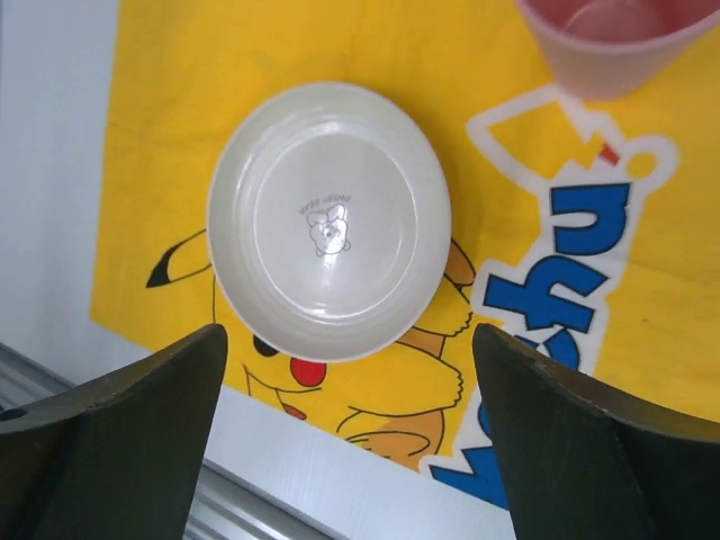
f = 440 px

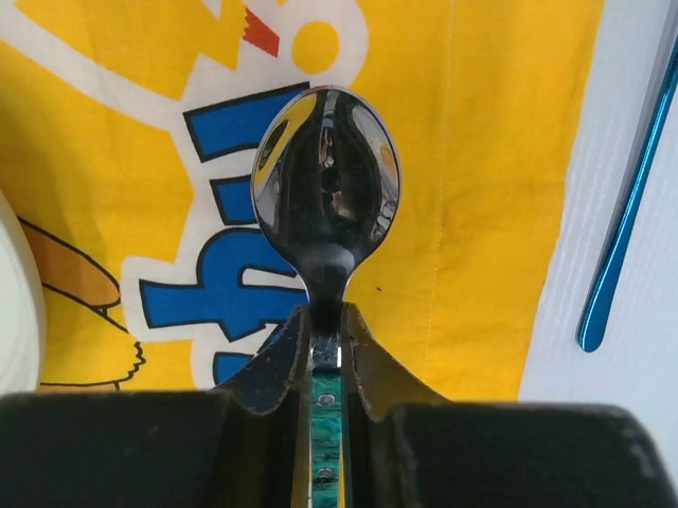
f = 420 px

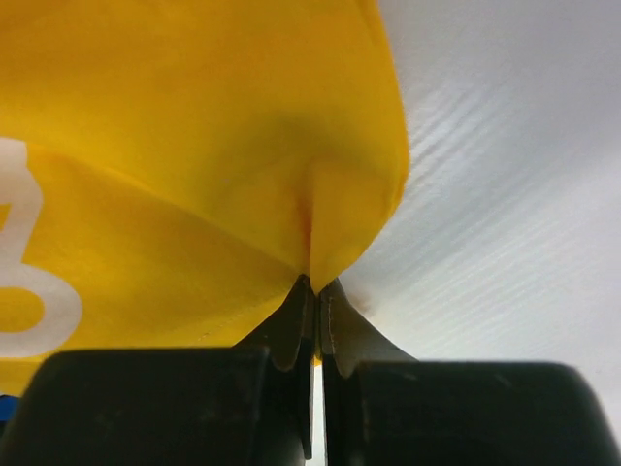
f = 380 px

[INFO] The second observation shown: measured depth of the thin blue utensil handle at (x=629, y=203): 160 millimetres
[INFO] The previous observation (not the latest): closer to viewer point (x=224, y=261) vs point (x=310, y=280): Point (x=310, y=280)
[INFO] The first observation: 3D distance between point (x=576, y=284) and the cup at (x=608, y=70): 134 millimetres
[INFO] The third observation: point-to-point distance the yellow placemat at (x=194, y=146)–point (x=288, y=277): 57 millimetres
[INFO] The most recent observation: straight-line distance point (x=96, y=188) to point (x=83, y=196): 6 millimetres
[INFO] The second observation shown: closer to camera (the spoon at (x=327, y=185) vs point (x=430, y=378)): The spoon at (x=327, y=185)
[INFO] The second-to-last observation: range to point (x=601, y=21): 137 millimetres
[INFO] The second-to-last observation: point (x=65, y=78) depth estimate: 136 millimetres
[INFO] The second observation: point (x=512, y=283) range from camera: 170 millimetres
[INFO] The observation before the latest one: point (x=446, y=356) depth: 182 millimetres
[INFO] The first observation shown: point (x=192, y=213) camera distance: 394 millimetres
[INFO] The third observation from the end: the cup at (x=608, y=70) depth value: 175 millimetres
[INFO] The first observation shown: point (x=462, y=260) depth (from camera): 297 millimetres
